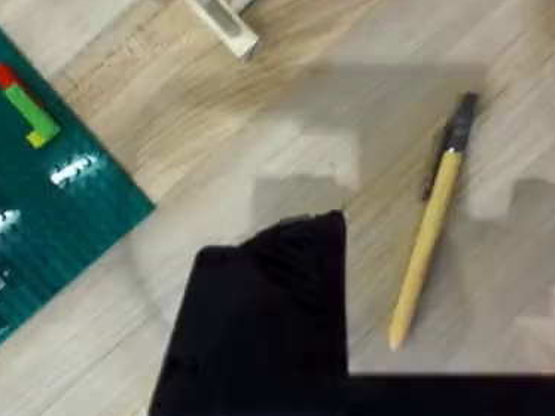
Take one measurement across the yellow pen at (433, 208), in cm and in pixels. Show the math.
True span ≈ 14.6 cm
Endpoints: (390, 347), (471, 92)
Span in the image = √((471 − 390)² + (347 − 92)²) = 268 px
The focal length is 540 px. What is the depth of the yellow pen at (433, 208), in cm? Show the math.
Depth = focal length × true span ÷ span in the image = 540 × 14.6 ÷ 268 = 29.4 cm
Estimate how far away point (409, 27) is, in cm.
29.7
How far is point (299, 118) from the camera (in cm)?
30.0
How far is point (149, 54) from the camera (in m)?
0.30
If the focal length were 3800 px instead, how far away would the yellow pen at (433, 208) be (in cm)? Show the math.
Depth = focal length × true span ÷ span in the image = 3800 × 14.6 ÷ 268 = 207.0 cm
